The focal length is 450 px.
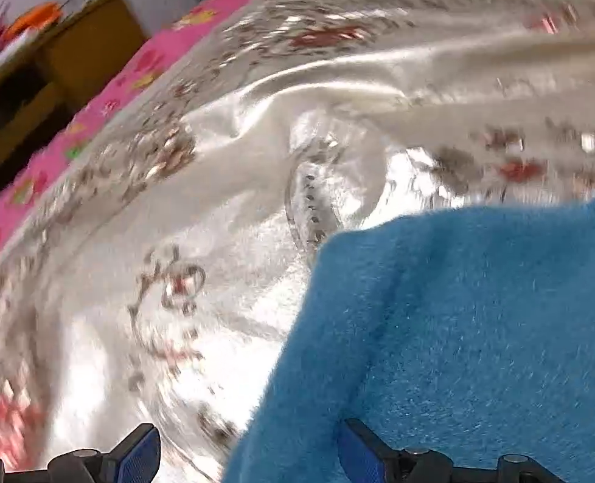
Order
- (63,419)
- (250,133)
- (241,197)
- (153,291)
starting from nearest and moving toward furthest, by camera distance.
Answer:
(63,419)
(153,291)
(241,197)
(250,133)

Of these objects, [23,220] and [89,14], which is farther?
[89,14]

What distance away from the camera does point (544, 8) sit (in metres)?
0.45

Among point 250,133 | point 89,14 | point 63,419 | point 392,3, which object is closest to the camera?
point 63,419

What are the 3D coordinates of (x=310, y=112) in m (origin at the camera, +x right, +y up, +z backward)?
(0.012, 0.108, -0.370)

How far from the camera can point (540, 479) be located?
72 mm

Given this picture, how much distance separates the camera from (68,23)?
3.459 ft

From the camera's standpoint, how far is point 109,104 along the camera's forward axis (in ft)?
2.25

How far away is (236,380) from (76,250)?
8.49 inches

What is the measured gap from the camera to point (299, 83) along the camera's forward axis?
401 mm

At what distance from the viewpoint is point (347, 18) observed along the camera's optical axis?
1.940 feet

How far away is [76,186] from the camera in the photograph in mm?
472

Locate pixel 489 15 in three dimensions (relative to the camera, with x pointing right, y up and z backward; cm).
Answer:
(24.1, 29.1, -48.4)

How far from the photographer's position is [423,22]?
51.5 cm

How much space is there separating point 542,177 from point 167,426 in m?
0.27

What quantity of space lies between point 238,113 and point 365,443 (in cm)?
35.8

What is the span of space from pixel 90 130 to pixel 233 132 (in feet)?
1.12

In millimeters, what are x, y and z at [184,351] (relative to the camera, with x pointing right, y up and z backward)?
(-61, -59, -237)

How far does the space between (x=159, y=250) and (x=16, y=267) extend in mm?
222

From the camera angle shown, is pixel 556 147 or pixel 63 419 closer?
pixel 63 419

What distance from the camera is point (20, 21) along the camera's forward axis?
1120 millimetres

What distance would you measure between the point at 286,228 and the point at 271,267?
3.1cm
